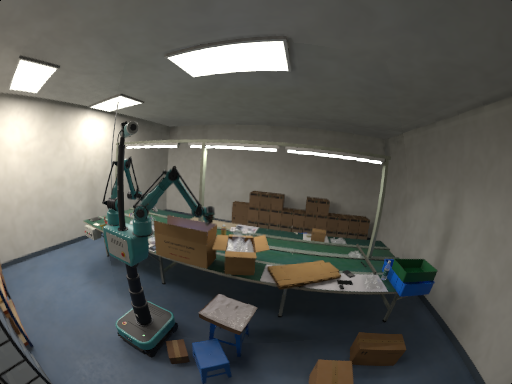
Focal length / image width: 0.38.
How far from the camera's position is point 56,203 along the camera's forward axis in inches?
90.19

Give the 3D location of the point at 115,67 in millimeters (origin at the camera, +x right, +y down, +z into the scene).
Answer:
(-1693, -1500, 1534)

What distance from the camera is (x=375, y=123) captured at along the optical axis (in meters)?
3.219

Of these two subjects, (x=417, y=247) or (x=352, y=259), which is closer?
(x=352, y=259)

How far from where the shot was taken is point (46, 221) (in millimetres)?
2046

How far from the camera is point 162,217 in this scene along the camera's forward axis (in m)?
3.161

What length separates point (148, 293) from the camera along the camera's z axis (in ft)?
6.833

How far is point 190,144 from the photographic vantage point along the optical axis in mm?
2438

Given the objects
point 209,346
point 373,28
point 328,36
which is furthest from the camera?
point 209,346

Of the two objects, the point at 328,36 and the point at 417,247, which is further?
the point at 417,247

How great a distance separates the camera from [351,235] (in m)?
4.374

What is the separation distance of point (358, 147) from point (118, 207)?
5.223m

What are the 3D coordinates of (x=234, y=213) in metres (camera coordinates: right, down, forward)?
(-0.591, 0.591, 5.246)

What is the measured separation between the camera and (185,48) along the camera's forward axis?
1.424 metres

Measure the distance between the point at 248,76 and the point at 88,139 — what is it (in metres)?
3.597

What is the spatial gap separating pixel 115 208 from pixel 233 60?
70.02 inches

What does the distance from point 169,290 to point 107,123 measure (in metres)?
3.862

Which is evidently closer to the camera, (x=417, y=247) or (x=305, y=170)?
(x=417, y=247)

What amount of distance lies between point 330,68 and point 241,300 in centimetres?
300.7

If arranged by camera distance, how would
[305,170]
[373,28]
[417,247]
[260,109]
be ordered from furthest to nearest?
[305,170]
[260,109]
[417,247]
[373,28]

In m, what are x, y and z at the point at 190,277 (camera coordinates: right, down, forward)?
(-1.022, 1.334, 2.684)

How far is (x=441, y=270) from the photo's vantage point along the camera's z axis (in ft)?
5.539

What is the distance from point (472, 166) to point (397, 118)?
5.333 feet
